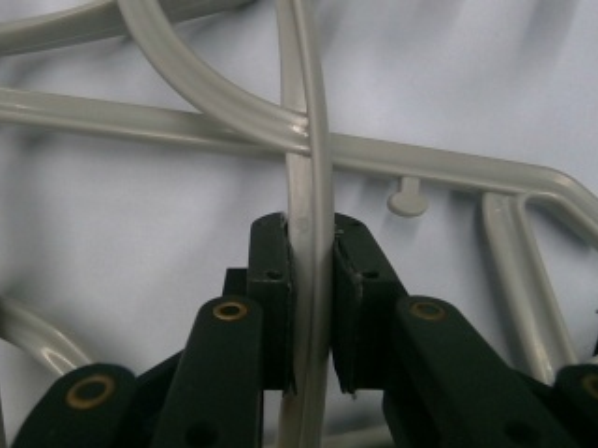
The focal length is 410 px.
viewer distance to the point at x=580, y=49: 5.2 inches
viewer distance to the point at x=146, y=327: 4.2 inches
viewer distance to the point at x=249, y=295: 2.9 inches
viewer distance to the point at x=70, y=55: 4.8 inches
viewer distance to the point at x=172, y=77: 3.2 inches
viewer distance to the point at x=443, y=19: 5.2 inches
